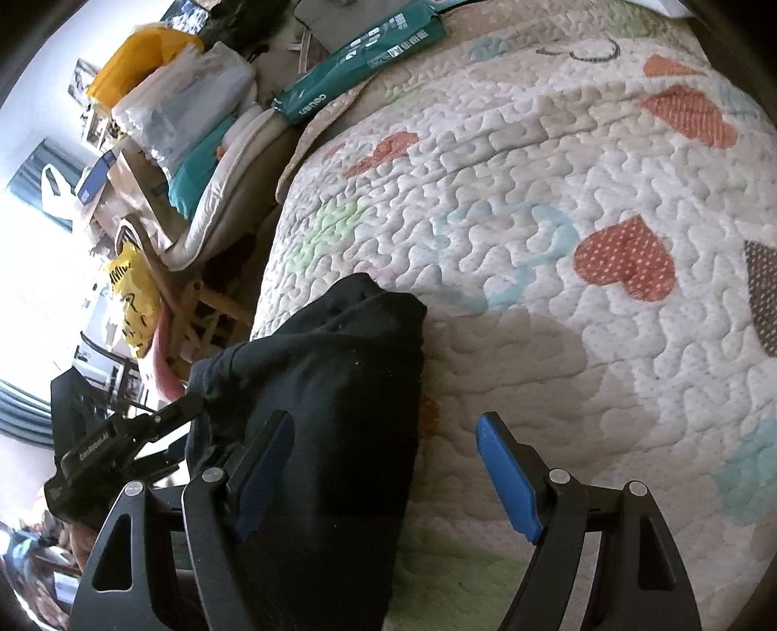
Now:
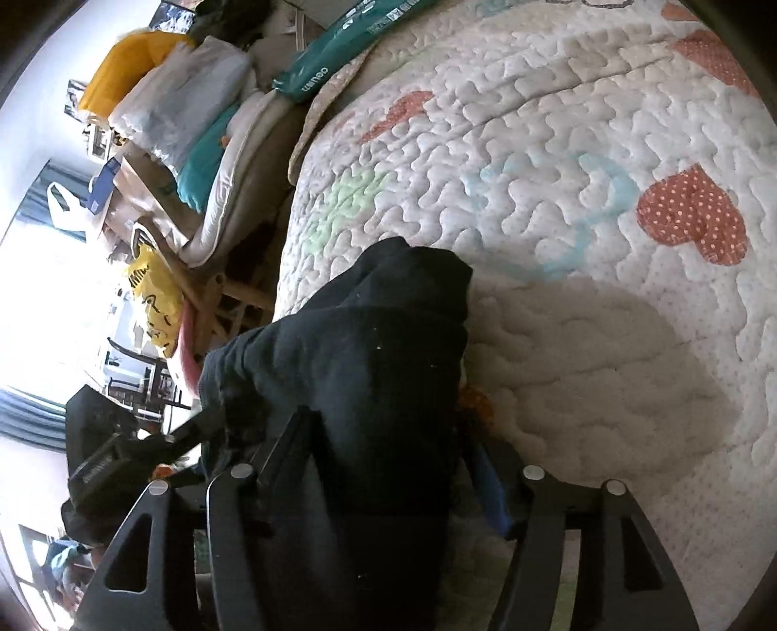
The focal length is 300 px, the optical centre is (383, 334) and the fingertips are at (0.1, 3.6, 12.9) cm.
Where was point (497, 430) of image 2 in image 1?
[442, 428]
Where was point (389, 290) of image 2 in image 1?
[358, 323]
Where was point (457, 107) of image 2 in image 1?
[436, 154]
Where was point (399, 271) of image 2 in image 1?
[367, 311]
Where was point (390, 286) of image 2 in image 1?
[360, 320]
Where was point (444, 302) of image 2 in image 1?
[403, 334]
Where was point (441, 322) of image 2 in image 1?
[402, 349]
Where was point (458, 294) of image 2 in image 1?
[416, 327]
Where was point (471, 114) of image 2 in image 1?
[447, 162]
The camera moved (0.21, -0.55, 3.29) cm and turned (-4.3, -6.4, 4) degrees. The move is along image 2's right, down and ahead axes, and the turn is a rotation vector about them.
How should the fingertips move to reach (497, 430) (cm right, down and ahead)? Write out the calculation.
In image 1: (442, 428)
Lens distortion: too large to triangulate
Depth by eye ≈ 12.0 cm
Right of the camera ≈ 5.0 cm
Down from the camera ≈ 4.2 cm
From the fingertips = (right, down, depth) − fingertips = (5.0, 4.2, 12.0) − (0.1, 3.6, 12.9) = (4.9, 0.6, -0.9) cm
Between the fingers? maybe
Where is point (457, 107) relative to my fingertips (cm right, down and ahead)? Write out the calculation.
In image 1: (436, 154)
Lens distortion: too large to triangulate
Depth by eye ≈ 17.3 cm
Right of the camera ≈ 5.6 cm
Down from the camera ≈ -17.2 cm
From the fingertips = (right, down, depth) − fingertips = (5.6, -17.2, 17.3) − (0.1, 3.6, 12.9) = (5.5, -20.8, 4.4) cm
Between the fingers? no
